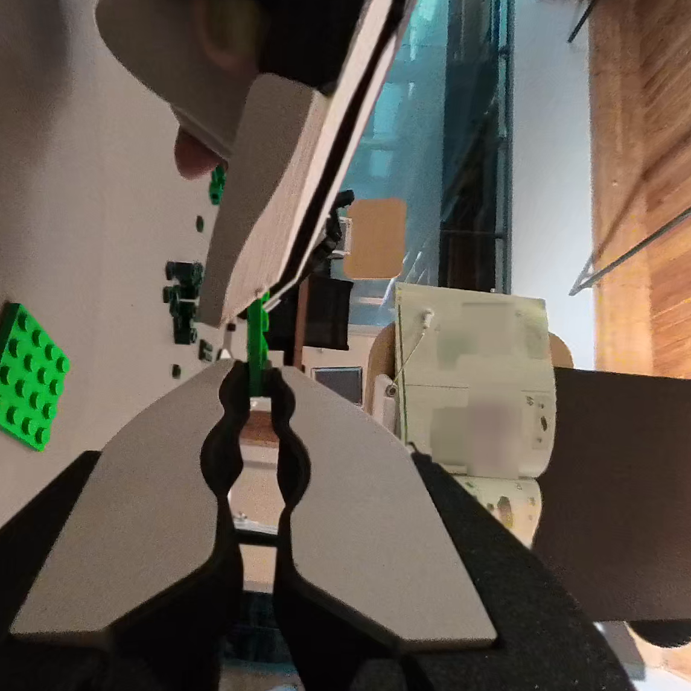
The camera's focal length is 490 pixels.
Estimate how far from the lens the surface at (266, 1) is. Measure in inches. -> 3.9 inches.
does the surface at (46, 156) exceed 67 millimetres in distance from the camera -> Yes.
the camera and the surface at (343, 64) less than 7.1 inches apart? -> Yes.
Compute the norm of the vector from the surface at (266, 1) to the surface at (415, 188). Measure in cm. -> 490.1 centimetres.
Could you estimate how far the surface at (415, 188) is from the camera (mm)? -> 4794 millimetres.
